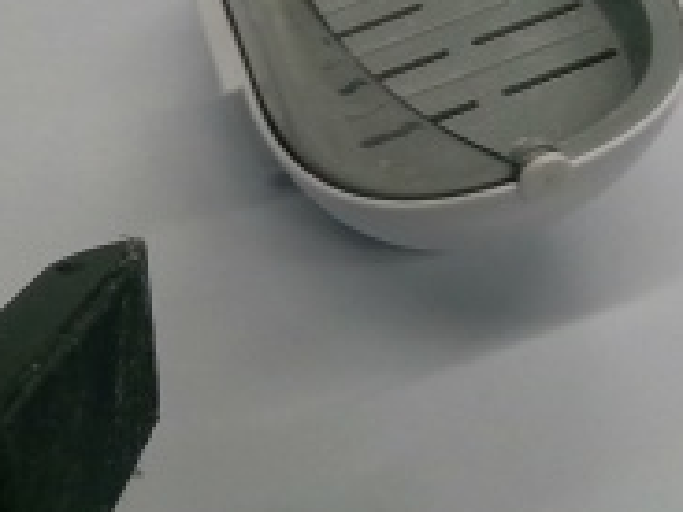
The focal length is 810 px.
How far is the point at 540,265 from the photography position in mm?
184

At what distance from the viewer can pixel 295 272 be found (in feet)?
0.584

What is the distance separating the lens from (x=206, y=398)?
159 mm

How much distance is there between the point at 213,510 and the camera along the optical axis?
0.147 meters

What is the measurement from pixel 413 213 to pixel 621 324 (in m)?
0.064

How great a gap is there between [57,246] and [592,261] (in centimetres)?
12.1

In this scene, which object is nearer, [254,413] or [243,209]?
[254,413]

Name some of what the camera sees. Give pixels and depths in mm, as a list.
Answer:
- soap dish (447,1): 183 mm

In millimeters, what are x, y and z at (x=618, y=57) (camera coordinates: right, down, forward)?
(57, -41, 162)

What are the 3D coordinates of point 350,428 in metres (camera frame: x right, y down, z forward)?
(0.002, 0.034, 0.158)

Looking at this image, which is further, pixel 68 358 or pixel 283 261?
pixel 283 261

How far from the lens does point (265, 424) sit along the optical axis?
0.516ft

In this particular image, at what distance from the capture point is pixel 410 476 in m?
0.154

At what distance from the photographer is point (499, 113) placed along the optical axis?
0.162 metres

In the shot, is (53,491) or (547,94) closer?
(53,491)

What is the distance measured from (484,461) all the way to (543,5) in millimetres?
99

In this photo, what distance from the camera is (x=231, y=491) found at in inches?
5.88

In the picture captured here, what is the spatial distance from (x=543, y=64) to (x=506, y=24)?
0.016 m
